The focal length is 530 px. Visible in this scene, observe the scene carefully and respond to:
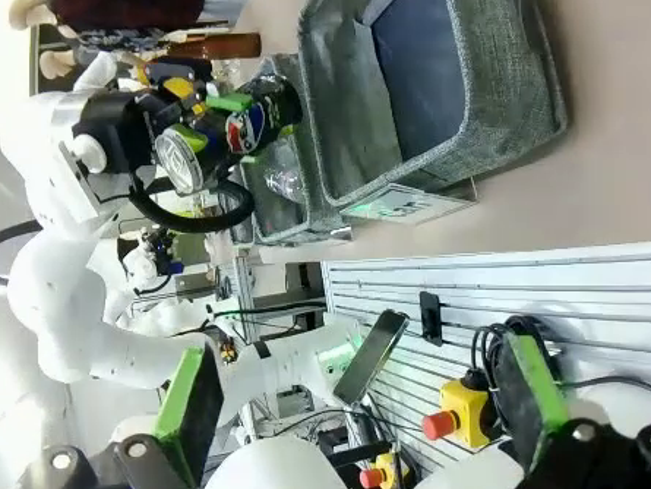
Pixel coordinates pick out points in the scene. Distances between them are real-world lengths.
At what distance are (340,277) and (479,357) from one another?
1.732 feet

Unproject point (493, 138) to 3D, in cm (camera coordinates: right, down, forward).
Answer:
(10.5, -6.6, 31.6)

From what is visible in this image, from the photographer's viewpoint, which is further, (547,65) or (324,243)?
(324,243)

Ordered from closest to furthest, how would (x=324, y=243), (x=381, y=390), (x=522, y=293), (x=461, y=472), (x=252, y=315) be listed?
(x=461, y=472) → (x=522, y=293) → (x=324, y=243) → (x=381, y=390) → (x=252, y=315)

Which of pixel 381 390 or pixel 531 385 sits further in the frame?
pixel 381 390

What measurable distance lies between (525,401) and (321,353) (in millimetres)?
1044

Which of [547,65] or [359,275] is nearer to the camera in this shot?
[547,65]

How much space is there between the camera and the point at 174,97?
0.467 m

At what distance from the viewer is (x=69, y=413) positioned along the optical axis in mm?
5318

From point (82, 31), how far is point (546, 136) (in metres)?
2.274

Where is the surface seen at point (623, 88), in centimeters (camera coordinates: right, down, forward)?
(18.0, -9.2, 27.5)

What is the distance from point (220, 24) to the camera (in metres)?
2.412

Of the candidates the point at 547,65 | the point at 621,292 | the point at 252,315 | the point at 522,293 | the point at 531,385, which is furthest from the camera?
the point at 252,315

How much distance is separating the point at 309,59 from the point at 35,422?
4.693 m

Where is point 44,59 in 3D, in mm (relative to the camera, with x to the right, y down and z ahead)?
(-1711, -1090, 2756)

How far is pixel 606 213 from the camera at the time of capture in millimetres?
308

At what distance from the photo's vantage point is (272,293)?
2867mm

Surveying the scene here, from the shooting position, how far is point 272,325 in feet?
8.988

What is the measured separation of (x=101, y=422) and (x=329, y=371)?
522.0 centimetres

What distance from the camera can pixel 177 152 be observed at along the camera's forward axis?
0.456m

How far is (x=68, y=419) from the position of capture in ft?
17.156

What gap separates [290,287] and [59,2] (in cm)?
190.0

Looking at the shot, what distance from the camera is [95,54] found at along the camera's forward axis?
256.5cm
